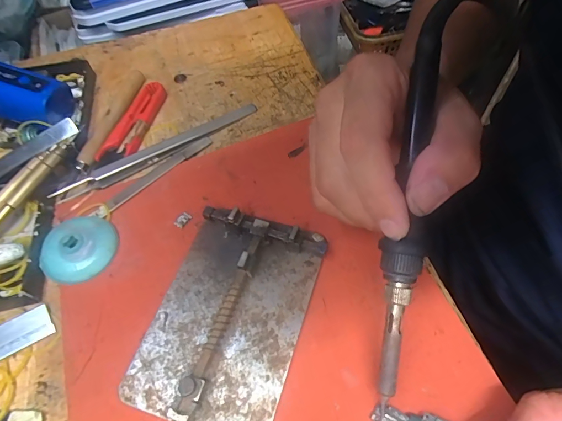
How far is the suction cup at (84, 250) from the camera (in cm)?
21.8
